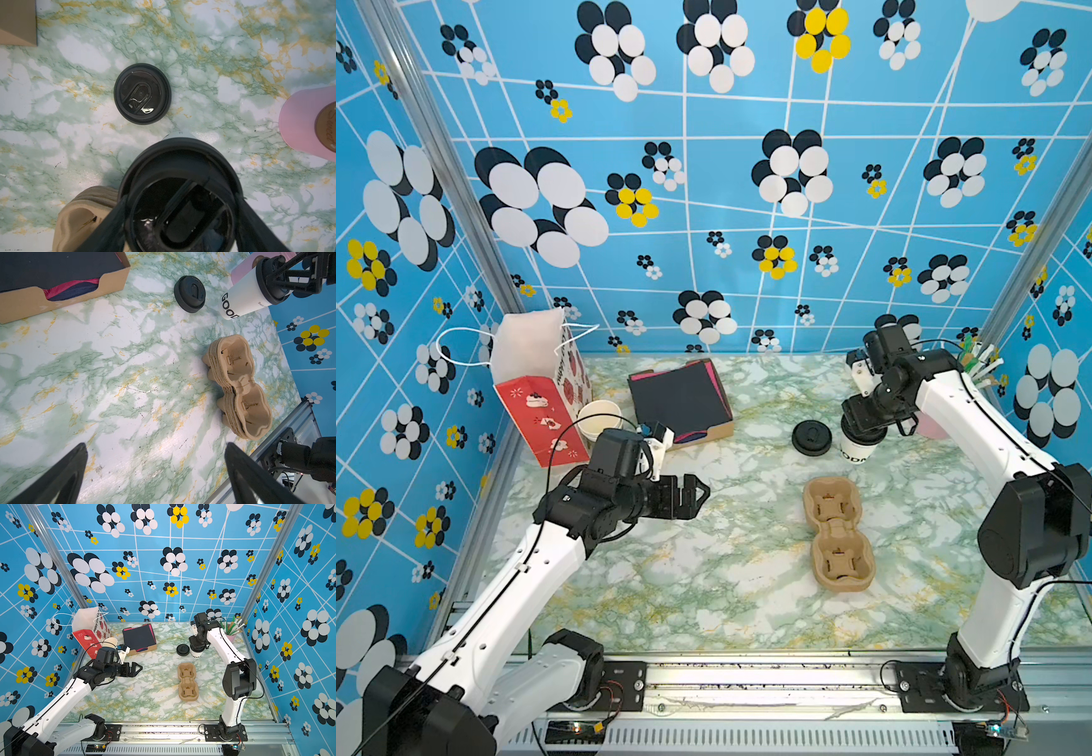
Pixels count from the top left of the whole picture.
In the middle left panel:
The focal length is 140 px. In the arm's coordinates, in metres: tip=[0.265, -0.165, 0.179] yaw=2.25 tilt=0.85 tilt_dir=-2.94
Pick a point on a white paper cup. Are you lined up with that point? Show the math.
White paper cup: pixel (239, 299)
Where the gripper would land if lowered straight down: (108, 426)
Gap right in the image ≈ 0.247 m
Gap up in the image ≈ 0.245 m
Image right, in the arm's axes = (cos(yaw), sin(yaw)) = (cos(2.25), sin(2.25)) = (-0.628, 0.778)
Image up, in the arm's axes = (-sin(yaw), cos(yaw)) = (-0.778, -0.628)
Move = gap right × image right + gap up × image up = 0.247 × (-0.628, 0.778) + 0.245 × (-0.778, -0.628) = (-0.346, 0.038) m
New position = tip + move = (0.265, -0.165) + (-0.346, 0.038) = (-0.081, -0.127) m
Distance to move = √((-0.346)² + 0.038²) = 0.348 m
Lined up (within 0.02 m)? 0.348 ≥ 0.02, so no
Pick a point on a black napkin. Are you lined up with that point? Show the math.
Black napkin: pixel (32, 267)
Where the gripper would land if lowered straight down: (108, 426)
Gap right in the image ≈ -0.120 m
Gap up in the image ≈ 0.195 m
Image right, in the arm's axes = (cos(yaw), sin(yaw)) = (cos(2.25), sin(2.25)) = (-0.628, 0.778)
Image up, in the arm's axes = (-sin(yaw), cos(yaw)) = (-0.778, -0.628)
Move = gap right × image right + gap up × image up = -0.120 × (-0.628, 0.778) + 0.195 × (-0.778, -0.628) = (-0.076, -0.216) m
New position = tip + move = (0.265, -0.165) + (-0.076, -0.216) = (0.189, -0.381) m
Distance to move = √((-0.076)² + (-0.216)²) = 0.229 m
Lined up (within 0.02 m)? 0.229 ≥ 0.02, so no
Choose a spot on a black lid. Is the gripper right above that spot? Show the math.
Black lid: pixel (268, 284)
Where the gripper would land if lowered straight down: (108, 426)
Gap right in the image ≈ 0.241 m
Gap up in the image ≈ 0.233 m
Image right, in the arm's axes = (cos(yaw), sin(yaw)) = (cos(2.25), sin(2.25)) = (-0.628, 0.778)
Image up, in the arm's axes = (-sin(yaw), cos(yaw)) = (-0.778, -0.628)
Move = gap right × image right + gap up × image up = 0.241 × (-0.628, 0.778) + 0.233 × (-0.778, -0.628) = (-0.333, 0.041) m
New position = tip + move = (0.265, -0.165) + (-0.333, 0.041) = (-0.068, -0.124) m
Distance to move = √((-0.333)² + 0.041²) = 0.336 m
Lined up (within 0.02 m)? 0.336 ≥ 0.02, so no
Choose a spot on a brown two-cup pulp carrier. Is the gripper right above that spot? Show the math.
Brown two-cup pulp carrier: pixel (239, 387)
Where the gripper would land if lowered straight down: (108, 426)
Gap right in the image ≈ 0.259 m
Gap up in the image ≈ 0.067 m
Image right, in the arm's axes = (cos(yaw), sin(yaw)) = (cos(2.25), sin(2.25)) = (-0.628, 0.778)
Image up, in the arm's axes = (-sin(yaw), cos(yaw)) = (-0.778, -0.628)
Move = gap right × image right + gap up × image up = 0.259 × (-0.628, 0.778) + 0.067 × (-0.778, -0.628) = (-0.215, 0.159) m
New position = tip + move = (0.265, -0.165) + (-0.215, 0.159) = (0.050, -0.006) m
Distance to move = √((-0.215)² + 0.159²) = 0.267 m
Lined up (within 0.02 m)? 0.267 ≥ 0.02, so no
